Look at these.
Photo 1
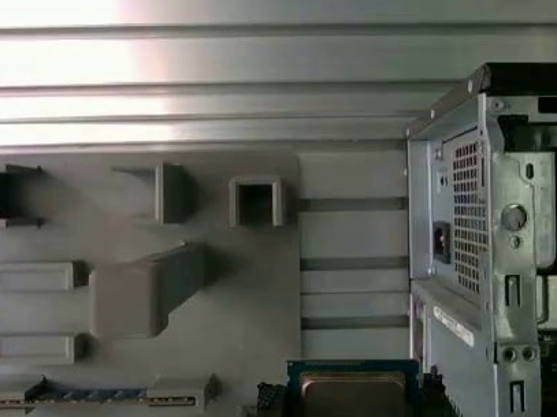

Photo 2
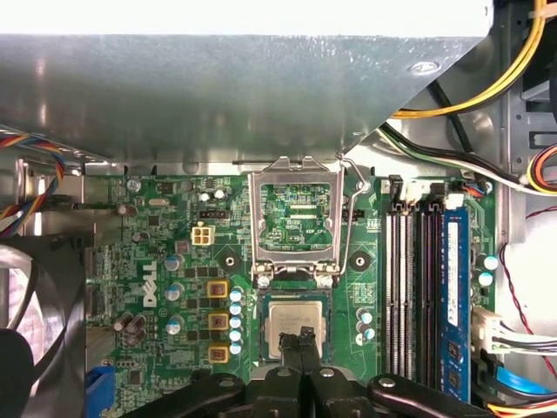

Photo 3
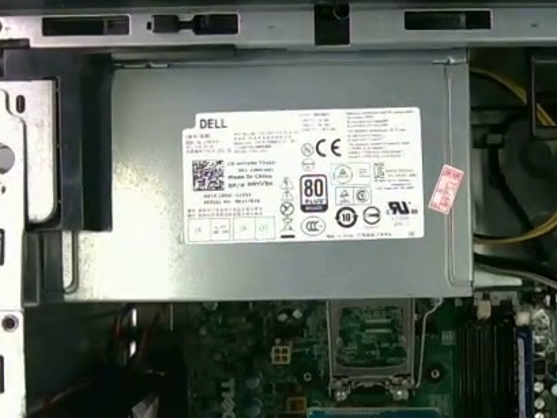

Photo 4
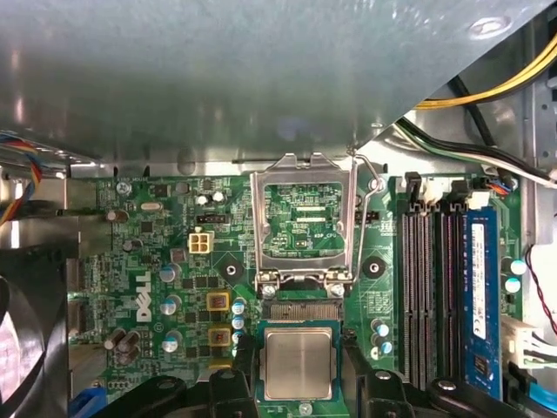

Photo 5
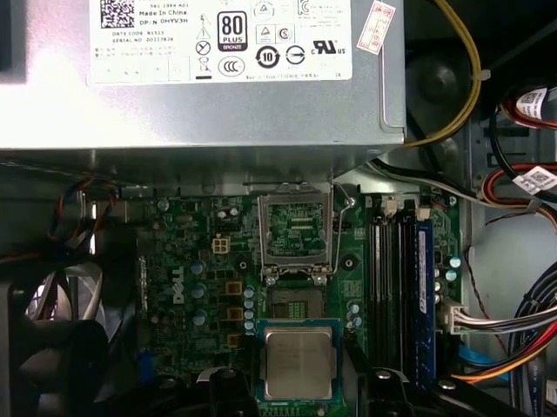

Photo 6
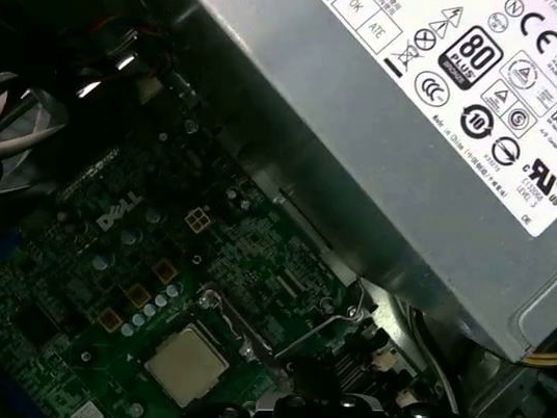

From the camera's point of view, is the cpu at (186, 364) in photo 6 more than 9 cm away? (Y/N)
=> Y.
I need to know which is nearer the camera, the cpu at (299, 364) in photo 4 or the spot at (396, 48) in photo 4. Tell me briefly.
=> The spot at (396, 48) in photo 4 is closer.
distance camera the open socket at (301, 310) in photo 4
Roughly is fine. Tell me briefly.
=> Approximately 18 cm.
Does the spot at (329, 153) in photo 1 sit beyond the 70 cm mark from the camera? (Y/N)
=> N.
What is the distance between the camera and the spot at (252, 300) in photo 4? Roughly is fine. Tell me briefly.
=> Around 18 cm.
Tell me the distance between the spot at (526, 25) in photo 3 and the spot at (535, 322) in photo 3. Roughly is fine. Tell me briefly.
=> My estimate is 20 cm.
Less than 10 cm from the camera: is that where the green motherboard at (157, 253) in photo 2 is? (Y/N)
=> N.
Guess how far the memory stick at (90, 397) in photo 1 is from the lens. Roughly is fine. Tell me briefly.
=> Its depth is about 36 cm.
